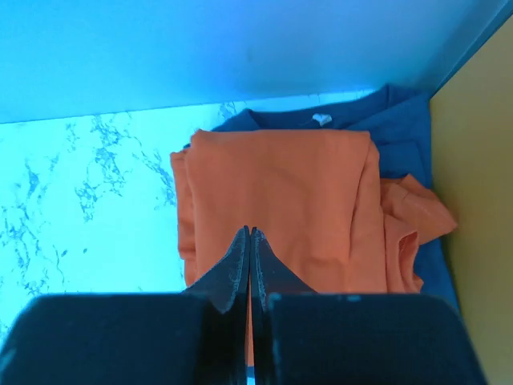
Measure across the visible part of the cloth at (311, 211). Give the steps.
Actual span ≈ 23.6 cm
Opposite edges: (178, 211), (447, 211)
Apparent span = 447 - 178 = 269 px
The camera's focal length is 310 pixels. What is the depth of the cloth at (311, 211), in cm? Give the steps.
Distance from the camera = focal length × actual span / apparent span = 310 × 23.6 / 269 = 27.2 cm
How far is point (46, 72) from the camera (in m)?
0.307
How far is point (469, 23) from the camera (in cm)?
25.5
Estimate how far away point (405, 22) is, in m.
0.253
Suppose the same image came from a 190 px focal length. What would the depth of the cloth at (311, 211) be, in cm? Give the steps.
Distance from the camera = focal length × actual span / apparent span = 190 × 23.6 / 269 = 16.7 cm
